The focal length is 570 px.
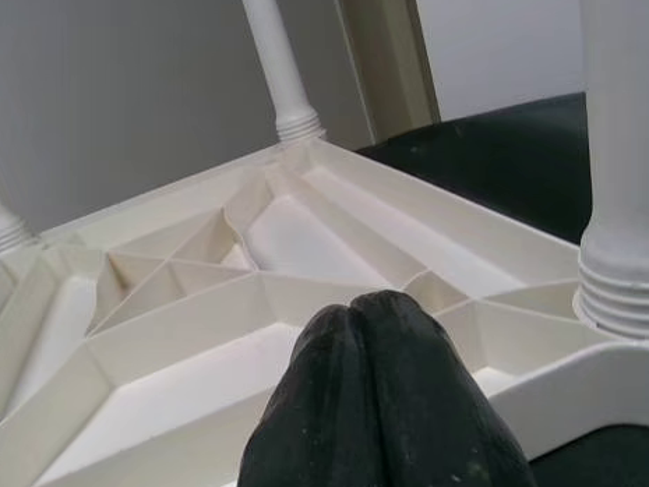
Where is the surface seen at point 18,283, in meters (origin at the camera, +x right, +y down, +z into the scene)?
(-0.245, 0.032, 0.443)

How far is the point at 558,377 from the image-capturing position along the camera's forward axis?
15.4 centimetres

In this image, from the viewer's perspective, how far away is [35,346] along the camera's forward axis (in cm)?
35.3

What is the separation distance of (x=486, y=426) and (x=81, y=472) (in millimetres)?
142

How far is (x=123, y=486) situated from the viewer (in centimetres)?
16.4

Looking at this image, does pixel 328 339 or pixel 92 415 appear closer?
pixel 328 339

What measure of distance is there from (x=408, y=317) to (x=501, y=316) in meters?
0.12

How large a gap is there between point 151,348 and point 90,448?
0.06 metres

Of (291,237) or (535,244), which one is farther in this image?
(291,237)

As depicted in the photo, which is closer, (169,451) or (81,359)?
(169,451)

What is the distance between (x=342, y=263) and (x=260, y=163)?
19.4 centimetres

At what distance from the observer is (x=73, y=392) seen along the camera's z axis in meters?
0.25

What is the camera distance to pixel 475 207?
0.27 metres

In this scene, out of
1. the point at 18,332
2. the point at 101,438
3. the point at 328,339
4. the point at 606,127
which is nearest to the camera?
the point at 328,339

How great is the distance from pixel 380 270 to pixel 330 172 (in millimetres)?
173

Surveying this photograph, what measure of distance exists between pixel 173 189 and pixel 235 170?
0.173ft

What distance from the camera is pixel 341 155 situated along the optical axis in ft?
1.42

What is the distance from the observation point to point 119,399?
25.1 centimetres

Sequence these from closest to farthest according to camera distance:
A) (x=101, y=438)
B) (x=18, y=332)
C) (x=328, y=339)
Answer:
(x=328, y=339) → (x=101, y=438) → (x=18, y=332)

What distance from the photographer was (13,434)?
0.23 metres

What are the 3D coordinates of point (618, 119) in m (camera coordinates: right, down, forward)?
(0.076, -0.032, 0.148)

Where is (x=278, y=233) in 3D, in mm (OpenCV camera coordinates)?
(-33, -7, 402)

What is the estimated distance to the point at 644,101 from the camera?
5.63 inches
